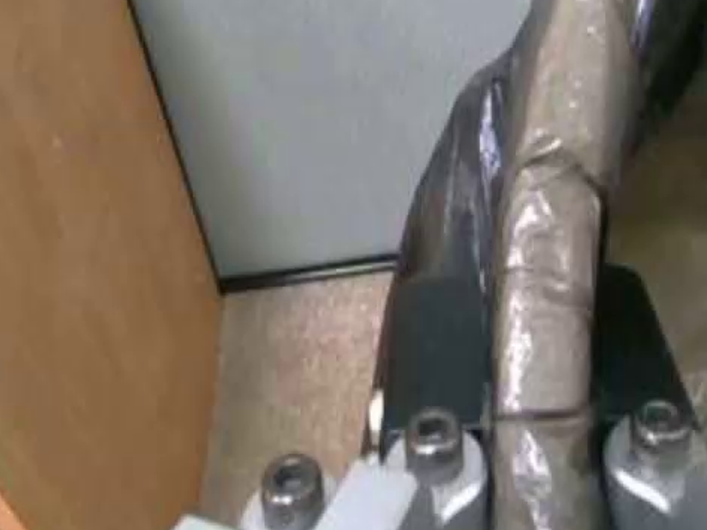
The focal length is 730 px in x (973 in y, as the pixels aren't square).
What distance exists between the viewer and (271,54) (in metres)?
0.61

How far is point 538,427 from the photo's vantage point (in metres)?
0.10

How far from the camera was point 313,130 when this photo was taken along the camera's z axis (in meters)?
0.65

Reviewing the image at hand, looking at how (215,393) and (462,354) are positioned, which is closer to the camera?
(462,354)

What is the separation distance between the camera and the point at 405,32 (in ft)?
1.90

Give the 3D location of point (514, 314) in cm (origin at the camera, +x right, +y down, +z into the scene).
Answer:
(2.4, 0.5, 10.5)

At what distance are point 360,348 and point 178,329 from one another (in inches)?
6.66

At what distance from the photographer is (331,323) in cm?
73.0

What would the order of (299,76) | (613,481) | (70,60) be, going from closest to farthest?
(613,481) < (70,60) < (299,76)

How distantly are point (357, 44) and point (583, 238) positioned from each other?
503 mm

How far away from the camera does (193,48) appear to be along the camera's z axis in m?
0.62

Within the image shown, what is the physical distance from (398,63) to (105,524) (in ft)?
1.09

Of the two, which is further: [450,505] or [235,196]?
[235,196]

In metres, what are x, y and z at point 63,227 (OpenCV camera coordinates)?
(-0.175, -0.017, 0.468)

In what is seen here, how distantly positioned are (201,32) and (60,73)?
15.0cm

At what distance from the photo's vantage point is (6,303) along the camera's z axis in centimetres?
40.6

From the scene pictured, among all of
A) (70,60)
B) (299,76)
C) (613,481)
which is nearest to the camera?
(613,481)

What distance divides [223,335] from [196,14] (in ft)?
0.84

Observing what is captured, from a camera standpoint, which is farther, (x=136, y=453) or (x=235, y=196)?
(x=235, y=196)

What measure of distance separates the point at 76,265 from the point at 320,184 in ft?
0.86

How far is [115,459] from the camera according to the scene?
0.51 m

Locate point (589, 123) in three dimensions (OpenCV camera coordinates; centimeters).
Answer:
(3.6, -1.6, 10.7)

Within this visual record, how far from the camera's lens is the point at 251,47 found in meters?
0.61
